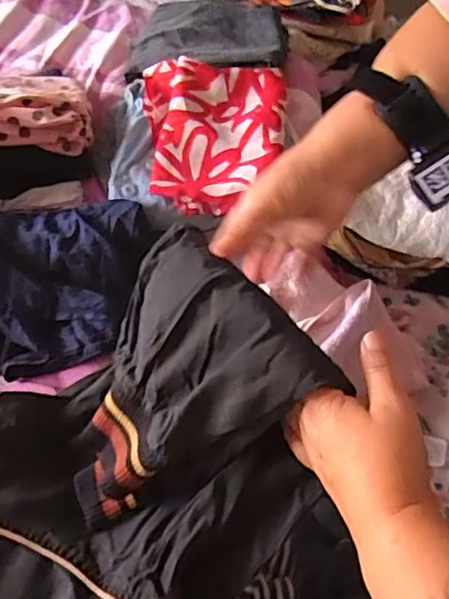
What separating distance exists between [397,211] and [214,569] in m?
0.450

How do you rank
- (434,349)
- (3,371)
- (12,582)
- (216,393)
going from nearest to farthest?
(216,393), (12,582), (3,371), (434,349)

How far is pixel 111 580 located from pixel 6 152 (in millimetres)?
510

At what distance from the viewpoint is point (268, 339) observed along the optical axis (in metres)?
0.369

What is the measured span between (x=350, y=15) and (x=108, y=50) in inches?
15.60

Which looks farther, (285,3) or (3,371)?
(285,3)

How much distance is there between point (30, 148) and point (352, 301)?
432mm

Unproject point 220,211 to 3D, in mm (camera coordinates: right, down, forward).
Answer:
(-4, -104, 686)

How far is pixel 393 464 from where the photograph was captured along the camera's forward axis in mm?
326

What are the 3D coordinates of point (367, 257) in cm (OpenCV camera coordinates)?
(17.5, -5.2, 71.7)

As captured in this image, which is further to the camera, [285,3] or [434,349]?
[285,3]

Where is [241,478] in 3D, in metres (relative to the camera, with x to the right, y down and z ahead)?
(0.013, 0.115, 0.414)

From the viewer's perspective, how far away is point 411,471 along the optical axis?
325 mm

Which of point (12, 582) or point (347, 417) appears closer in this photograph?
point (347, 417)

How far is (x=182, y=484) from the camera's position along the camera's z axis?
442mm

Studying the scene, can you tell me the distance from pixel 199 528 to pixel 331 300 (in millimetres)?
318

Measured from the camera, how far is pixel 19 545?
430 mm

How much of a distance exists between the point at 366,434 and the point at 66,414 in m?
0.267

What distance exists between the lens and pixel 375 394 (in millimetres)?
354

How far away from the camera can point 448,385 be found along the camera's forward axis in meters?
0.673

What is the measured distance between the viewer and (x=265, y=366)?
36.4 cm

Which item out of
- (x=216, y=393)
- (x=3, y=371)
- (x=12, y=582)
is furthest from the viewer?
(x=3, y=371)

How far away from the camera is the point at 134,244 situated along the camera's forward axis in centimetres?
66.2
